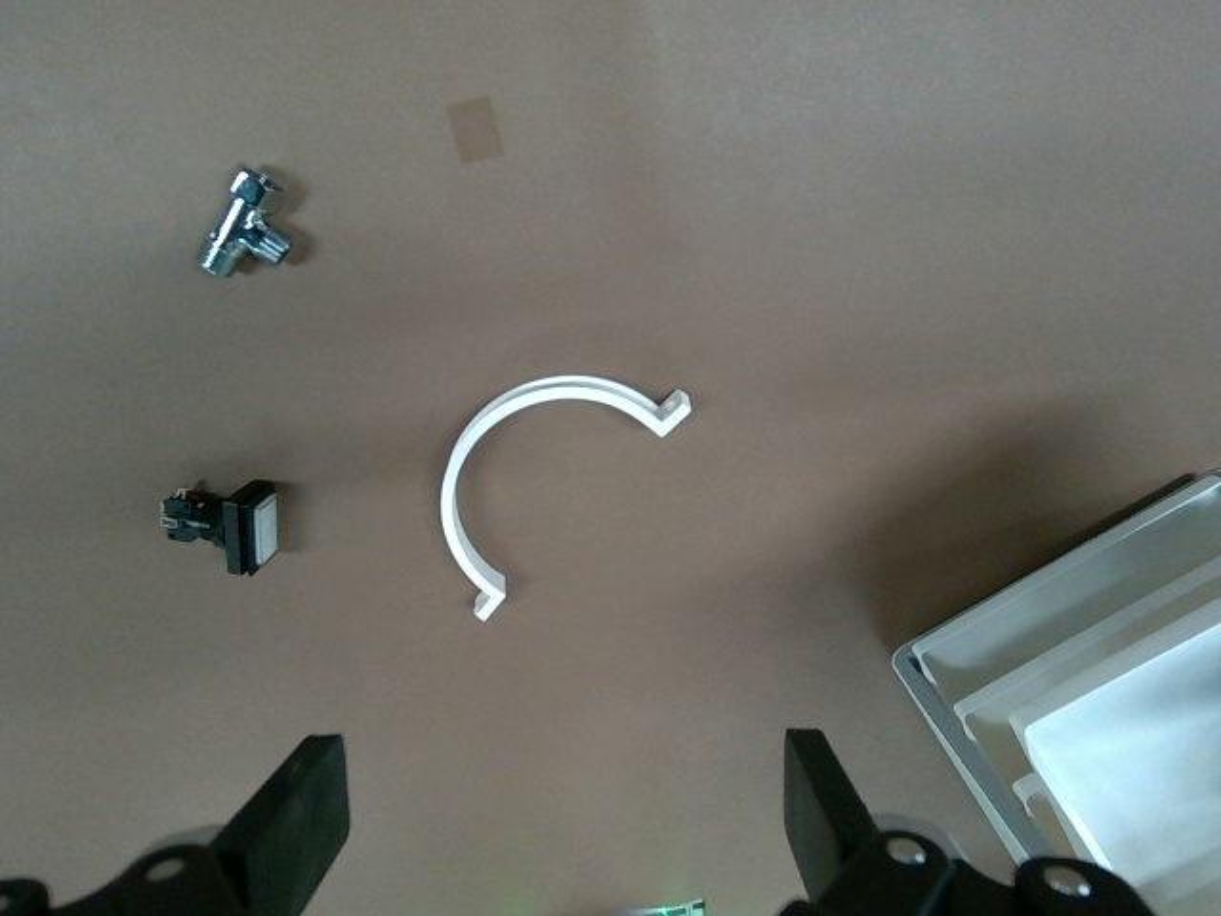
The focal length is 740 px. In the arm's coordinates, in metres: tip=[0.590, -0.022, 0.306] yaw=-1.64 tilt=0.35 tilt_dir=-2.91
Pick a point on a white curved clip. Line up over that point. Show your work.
White curved clip: at (596, 390)
Spot straight below the gripper: (541, 361)
Error right in the image: about 0.032 m
Error up in the image: about -0.016 m
Image right, in the arm's axes = (cos(yaw), sin(yaw)) = (cos(-1.64), sin(-1.64)) = (-0.069, -0.998)
Image up, in the arm's axes = (-sin(yaw), cos(yaw)) = (0.998, -0.069)
Move = error right * image right + error up * image up = 0.032 * (-0.069, -0.998) + (-0.016) * (0.998, -0.069) = (-0.018, -0.031) m
Goal = tip + move = (0.590, -0.022) + (-0.018, -0.031) = (0.572, -0.053) m
Length of the move = sqrt((-0.018)^2 + (-0.031)^2) = 0.036 m
Lined up to begin with (within 0.02 m)? 0.036 >= 0.02, so no
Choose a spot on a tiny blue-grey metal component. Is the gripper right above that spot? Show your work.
Tiny blue-grey metal component: at (243, 229)
Spot straight below the gripper: (541, 361)
Error right in the image: about -0.150 m
Error up in the image: about 0.083 m
Image right, in the arm's axes = (cos(yaw), sin(yaw)) = (cos(-1.64), sin(-1.64)) = (-0.069, -0.998)
Image up, in the arm's axes = (-sin(yaw), cos(yaw)) = (0.998, -0.069)
Move = error right * image right + error up * image up = -0.150 * (-0.069, -0.998) + 0.083 * (0.998, -0.069) = (0.093, 0.144) m
Goal = tip + move = (0.590, -0.022) + (0.093, 0.144) = (0.683, 0.122) m
Length of the move = sqrt(0.093^2 + 0.144^2) = 0.171 m
Lined up (within 0.02 m)? 0.171 >= 0.02, so no
